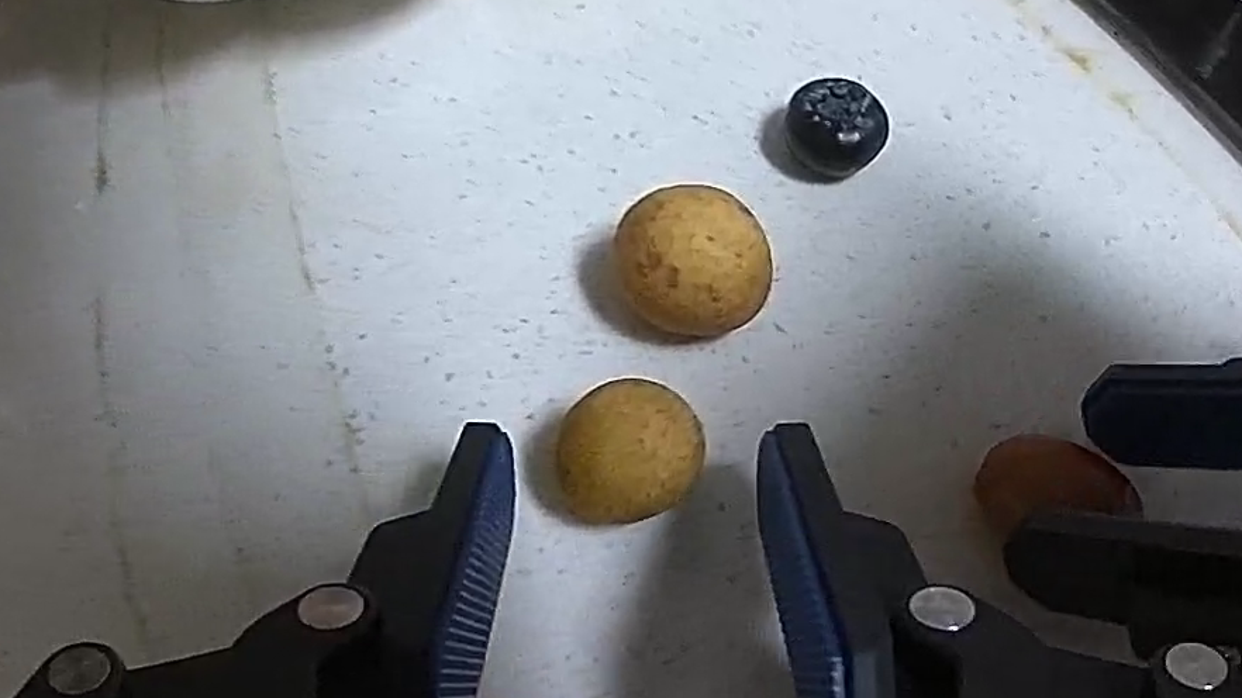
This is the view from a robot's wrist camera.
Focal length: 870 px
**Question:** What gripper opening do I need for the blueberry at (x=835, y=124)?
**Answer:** 0.8 in.

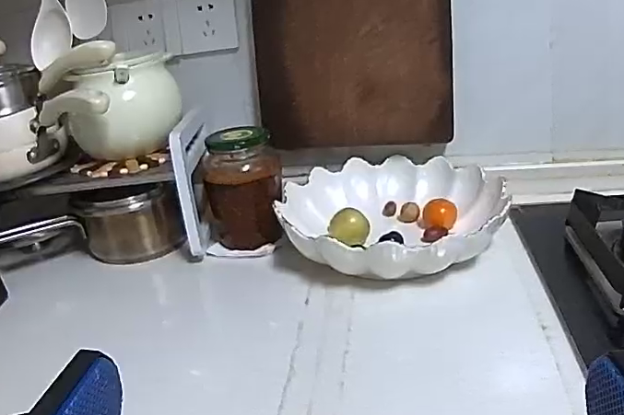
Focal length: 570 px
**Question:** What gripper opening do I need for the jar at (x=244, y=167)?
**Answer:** 3.7 in.

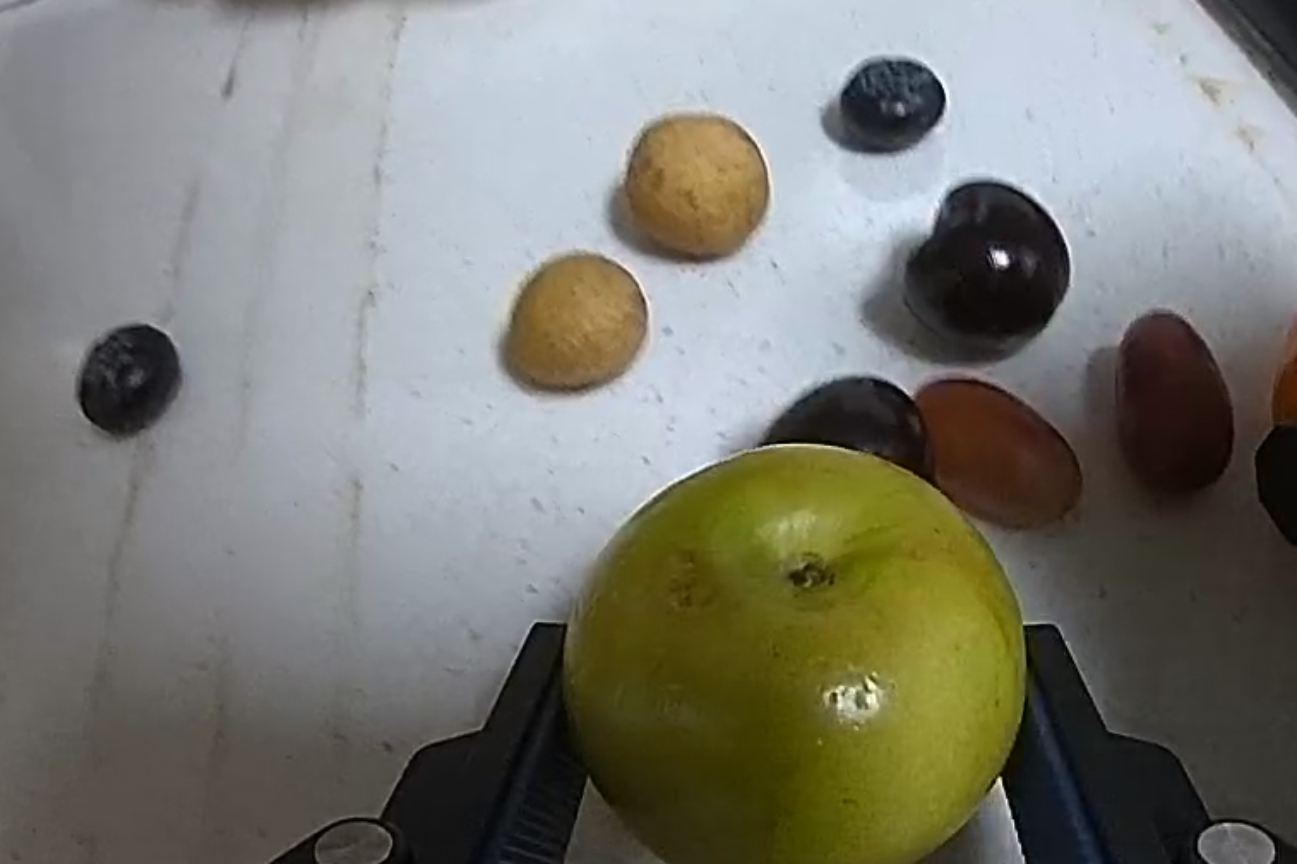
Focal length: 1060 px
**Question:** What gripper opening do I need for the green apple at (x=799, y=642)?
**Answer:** 1.7 in.

